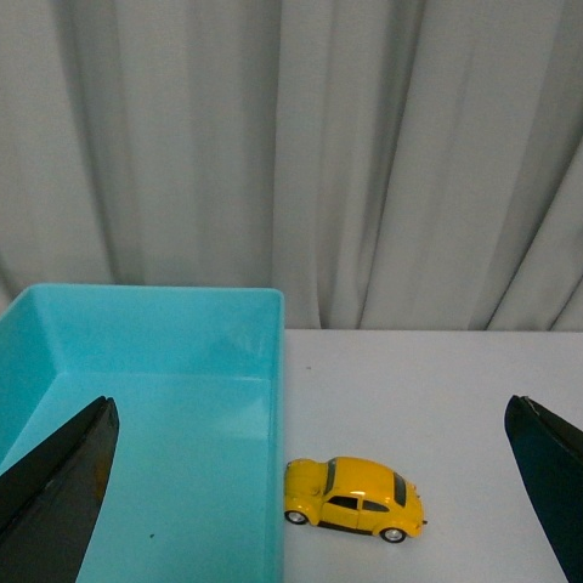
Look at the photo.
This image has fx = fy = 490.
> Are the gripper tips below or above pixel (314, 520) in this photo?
Above
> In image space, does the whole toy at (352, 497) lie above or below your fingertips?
Below
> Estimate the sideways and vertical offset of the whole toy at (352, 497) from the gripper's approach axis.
Right 5.5 centimetres, down 21.7 centimetres
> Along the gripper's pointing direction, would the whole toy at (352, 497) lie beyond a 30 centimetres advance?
Nope
